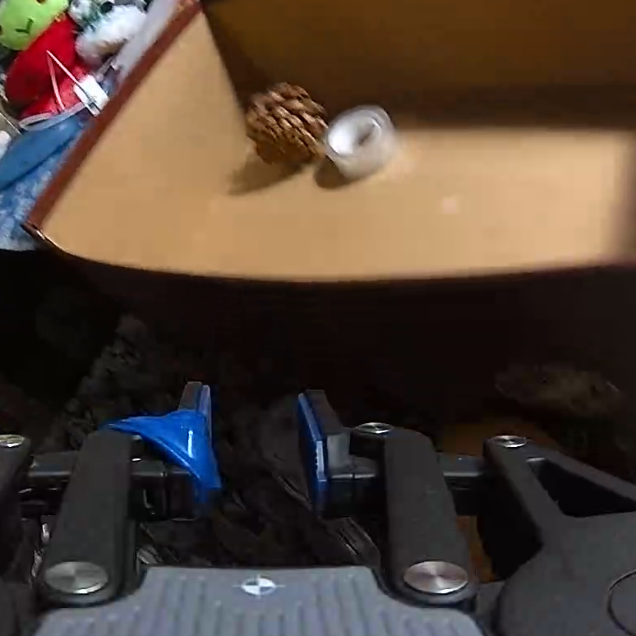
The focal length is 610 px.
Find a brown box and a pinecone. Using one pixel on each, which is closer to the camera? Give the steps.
Brown box: pixel (598, 157), depth ≈ 26.0 cm
Pinecone: pixel (283, 123), depth ≈ 35.1 cm
Depths: 26.0 < 35.1
Answer: brown box
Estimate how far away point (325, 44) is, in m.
0.369
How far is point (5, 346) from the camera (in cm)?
118.6
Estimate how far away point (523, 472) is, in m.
0.075
